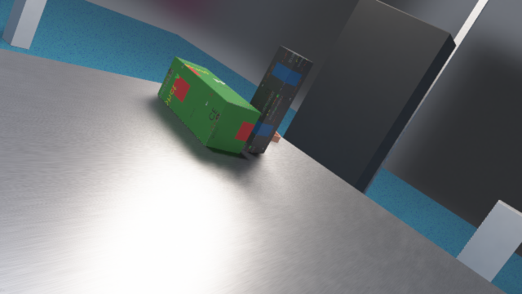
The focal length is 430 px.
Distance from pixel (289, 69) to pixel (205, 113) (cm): 14.2
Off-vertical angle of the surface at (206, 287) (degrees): 90
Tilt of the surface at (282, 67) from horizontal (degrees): 90
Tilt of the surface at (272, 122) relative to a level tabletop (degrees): 90
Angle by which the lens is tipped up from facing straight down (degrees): 76
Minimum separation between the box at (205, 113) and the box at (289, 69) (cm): 1.9
